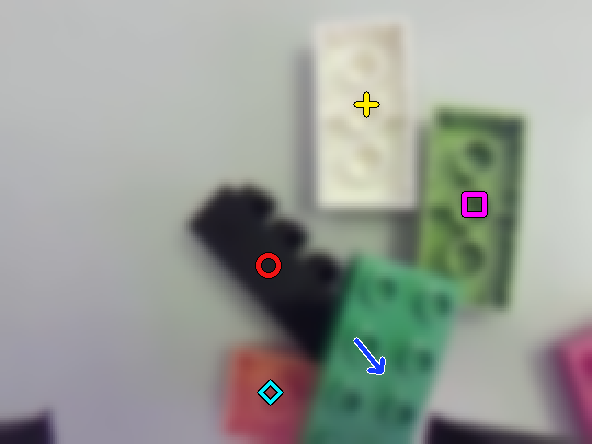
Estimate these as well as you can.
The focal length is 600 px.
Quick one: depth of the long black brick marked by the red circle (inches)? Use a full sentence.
Judging by eye, the long black brick marked by the red circle is 7.3in from the camera.
